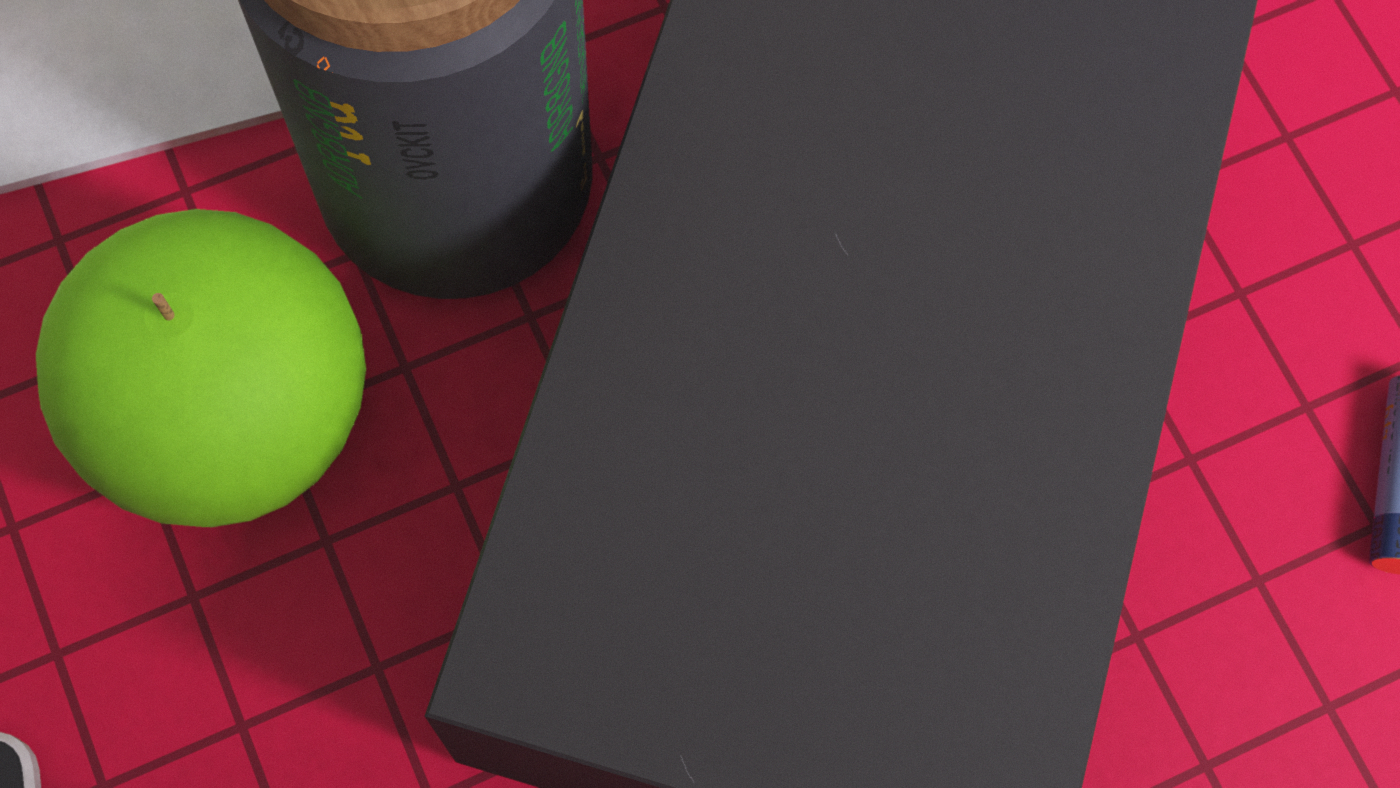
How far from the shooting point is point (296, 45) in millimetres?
378

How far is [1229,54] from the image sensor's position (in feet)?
1.459

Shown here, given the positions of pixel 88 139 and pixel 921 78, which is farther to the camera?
pixel 88 139

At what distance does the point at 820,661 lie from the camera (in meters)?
0.395

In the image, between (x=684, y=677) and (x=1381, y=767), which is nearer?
(x=684, y=677)

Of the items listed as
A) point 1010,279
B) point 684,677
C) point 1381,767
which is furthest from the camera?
point 1381,767

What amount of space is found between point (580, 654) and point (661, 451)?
48 millimetres

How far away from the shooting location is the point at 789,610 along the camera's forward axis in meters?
0.398

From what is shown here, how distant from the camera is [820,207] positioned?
42.9 cm

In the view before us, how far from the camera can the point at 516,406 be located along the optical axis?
48.5 centimetres

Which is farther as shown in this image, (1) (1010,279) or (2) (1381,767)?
(2) (1381,767)

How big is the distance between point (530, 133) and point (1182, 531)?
0.641 feet

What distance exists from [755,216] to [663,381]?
45 millimetres

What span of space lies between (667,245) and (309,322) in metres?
0.084

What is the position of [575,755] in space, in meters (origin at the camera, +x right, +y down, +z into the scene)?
(-0.026, 0.075, 0.387)

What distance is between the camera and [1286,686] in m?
0.467

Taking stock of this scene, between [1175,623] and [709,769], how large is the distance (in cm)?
14.6

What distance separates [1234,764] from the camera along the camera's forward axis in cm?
46.0

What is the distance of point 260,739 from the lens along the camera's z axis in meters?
0.456

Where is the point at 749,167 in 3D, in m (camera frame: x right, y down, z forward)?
(0.011, -0.052, 0.431)

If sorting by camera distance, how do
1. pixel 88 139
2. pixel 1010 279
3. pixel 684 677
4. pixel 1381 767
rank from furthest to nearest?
pixel 88 139
pixel 1381 767
pixel 1010 279
pixel 684 677

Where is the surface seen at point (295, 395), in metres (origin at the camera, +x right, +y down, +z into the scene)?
(-0.091, 0.000, 0.424)

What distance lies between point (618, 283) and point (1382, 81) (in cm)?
24.1
